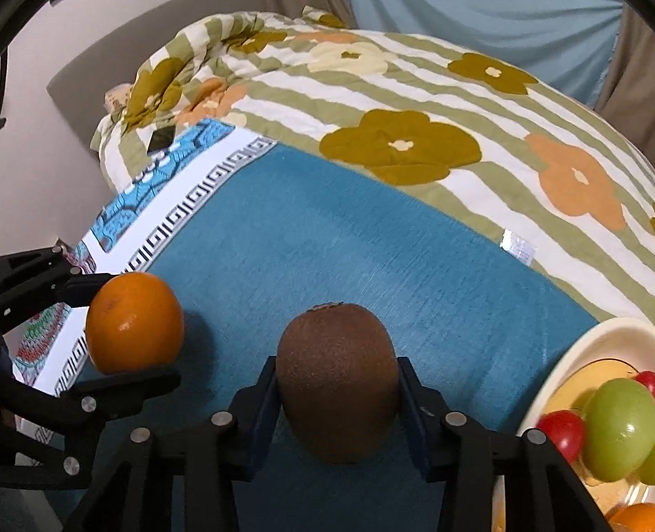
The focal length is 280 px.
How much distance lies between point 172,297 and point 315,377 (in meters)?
0.082

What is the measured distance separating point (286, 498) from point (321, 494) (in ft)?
0.062

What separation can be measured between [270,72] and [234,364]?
0.907 metres

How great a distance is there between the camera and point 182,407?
0.136 meters

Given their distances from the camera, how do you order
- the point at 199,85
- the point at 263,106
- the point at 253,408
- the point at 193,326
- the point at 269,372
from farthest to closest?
the point at 199,85
the point at 263,106
the point at 193,326
the point at 269,372
the point at 253,408

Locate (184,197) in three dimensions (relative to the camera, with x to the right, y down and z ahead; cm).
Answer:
(-12.4, -6.2, 21.9)

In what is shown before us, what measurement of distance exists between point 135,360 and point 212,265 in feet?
0.306

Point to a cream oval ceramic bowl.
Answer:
(612, 338)

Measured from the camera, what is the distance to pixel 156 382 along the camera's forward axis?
0.099 metres

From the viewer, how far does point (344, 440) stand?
0.289ft

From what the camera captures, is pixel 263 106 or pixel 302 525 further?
pixel 263 106

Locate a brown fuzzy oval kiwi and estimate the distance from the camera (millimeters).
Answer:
(338, 382), 90 millimeters

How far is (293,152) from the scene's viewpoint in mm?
231

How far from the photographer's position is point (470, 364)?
0.426 ft

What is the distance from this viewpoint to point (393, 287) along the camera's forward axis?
0.158 meters

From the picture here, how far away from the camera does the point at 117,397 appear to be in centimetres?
8.2

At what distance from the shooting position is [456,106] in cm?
53.0

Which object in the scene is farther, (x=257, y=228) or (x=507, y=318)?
(x=257, y=228)

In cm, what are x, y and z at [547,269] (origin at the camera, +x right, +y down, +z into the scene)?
(34.2, -0.4, 34.2)
